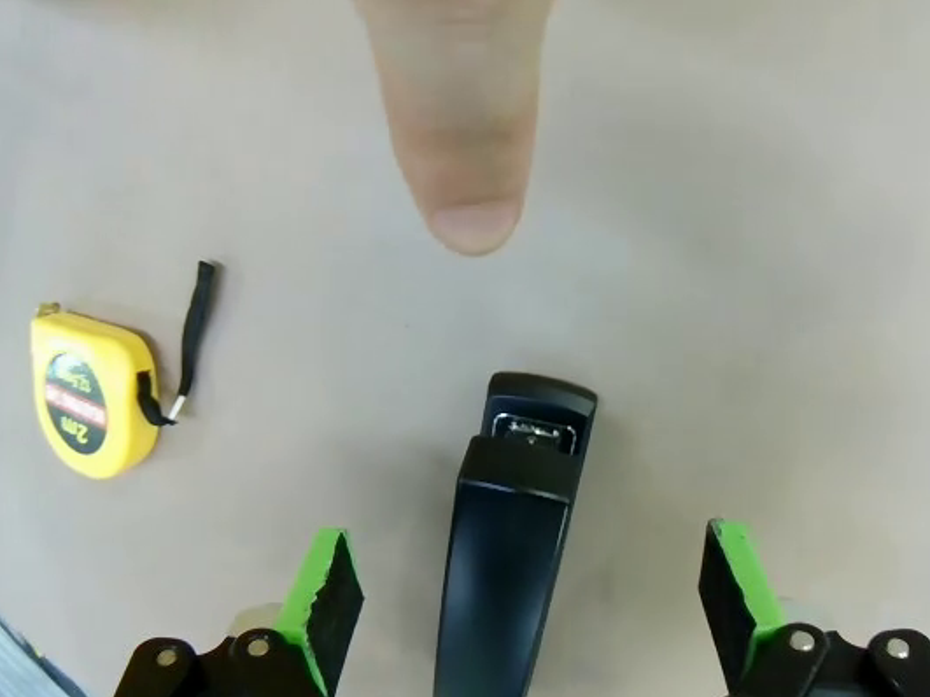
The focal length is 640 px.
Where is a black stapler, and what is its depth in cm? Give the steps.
Pixel: (521, 470)
Edge pixels: (449, 542), (558, 567)
Size in pixels = √((558 - 449)² + (567 - 542)²) = 112 px
Physical size ≈ 2.7 cm
Distance from the camera = focal length × physical size / size in pixels = 640 × 2.7 / 112 = 15.4 cm
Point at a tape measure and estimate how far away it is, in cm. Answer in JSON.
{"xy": [100, 417], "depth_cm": 18.7}
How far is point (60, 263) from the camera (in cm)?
20.3
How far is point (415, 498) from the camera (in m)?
0.20
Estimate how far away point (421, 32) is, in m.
0.17
